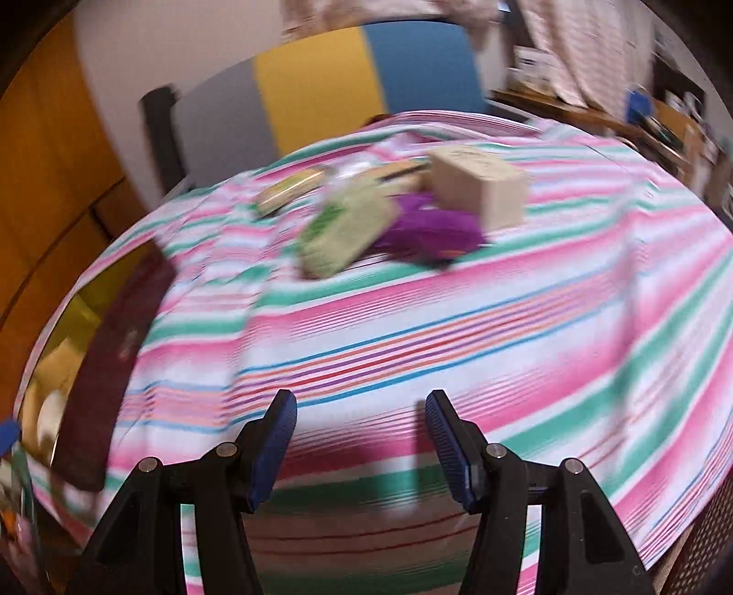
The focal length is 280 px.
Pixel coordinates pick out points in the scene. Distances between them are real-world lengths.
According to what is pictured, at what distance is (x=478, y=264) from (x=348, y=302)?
95 millimetres

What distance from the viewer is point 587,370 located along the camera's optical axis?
115 millimetres

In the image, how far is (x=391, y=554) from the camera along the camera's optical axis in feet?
0.28

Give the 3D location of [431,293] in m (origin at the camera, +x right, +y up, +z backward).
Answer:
(0.045, 0.017, -0.173)

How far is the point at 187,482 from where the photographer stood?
0.200ft

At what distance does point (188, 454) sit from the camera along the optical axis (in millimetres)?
133

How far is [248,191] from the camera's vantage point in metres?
0.36

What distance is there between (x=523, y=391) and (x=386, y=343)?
0.257ft

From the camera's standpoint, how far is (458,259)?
19.0cm

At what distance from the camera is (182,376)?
0.17 metres

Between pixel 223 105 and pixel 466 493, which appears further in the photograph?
pixel 223 105

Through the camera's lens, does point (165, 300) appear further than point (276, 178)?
No

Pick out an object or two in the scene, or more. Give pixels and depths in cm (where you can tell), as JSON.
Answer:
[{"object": "green box", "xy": [344, 229], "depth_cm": 17.9}, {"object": "gold box", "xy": [78, 311]}, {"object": "dark red sleeve", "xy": [115, 362]}]

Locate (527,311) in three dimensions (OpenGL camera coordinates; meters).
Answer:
(0.102, 0.005, -0.149)

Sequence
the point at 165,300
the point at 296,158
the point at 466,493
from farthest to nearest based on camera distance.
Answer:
1. the point at 296,158
2. the point at 165,300
3. the point at 466,493

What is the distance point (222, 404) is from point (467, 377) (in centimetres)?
14.5

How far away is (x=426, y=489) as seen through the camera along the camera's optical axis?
10.1 centimetres

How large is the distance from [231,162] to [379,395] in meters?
1.02
